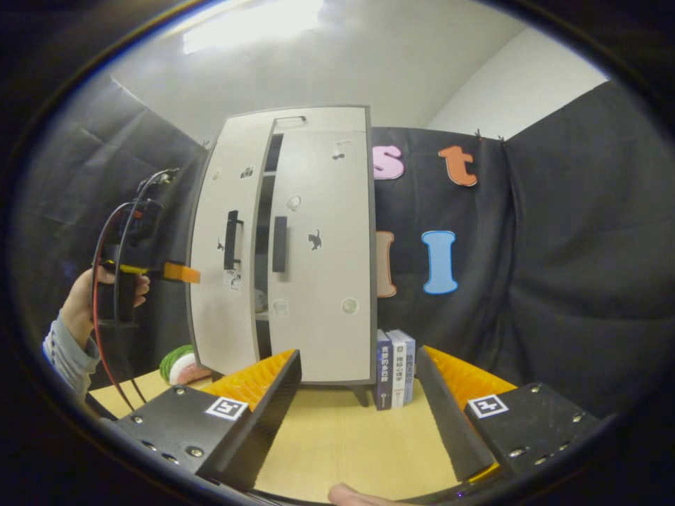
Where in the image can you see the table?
[343,443]

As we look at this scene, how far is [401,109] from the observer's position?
79.82 inches

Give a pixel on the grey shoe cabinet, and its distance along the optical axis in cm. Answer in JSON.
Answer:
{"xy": [322, 119], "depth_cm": 63.8}

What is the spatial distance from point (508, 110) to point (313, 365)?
189.7 centimetres

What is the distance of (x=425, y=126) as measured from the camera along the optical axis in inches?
89.00

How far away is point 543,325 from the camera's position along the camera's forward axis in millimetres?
639

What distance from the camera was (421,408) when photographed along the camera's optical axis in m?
0.52

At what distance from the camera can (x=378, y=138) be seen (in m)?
1.08

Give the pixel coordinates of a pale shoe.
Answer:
[261, 301]

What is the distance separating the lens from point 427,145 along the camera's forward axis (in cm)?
103.9

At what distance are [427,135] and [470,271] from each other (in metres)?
0.89

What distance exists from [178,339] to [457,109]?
2970mm

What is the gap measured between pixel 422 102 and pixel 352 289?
8.294 feet

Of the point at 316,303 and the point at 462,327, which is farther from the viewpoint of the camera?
the point at 462,327

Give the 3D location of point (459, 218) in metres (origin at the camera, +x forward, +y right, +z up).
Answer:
(0.953, 0.577, 0.193)

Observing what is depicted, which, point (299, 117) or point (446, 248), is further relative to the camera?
point (446, 248)

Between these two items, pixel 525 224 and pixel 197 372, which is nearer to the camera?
pixel 197 372

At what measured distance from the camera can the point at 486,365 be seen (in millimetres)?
914

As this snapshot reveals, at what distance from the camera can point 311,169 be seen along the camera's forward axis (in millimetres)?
581

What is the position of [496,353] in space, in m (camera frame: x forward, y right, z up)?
(0.903, 0.861, -0.630)
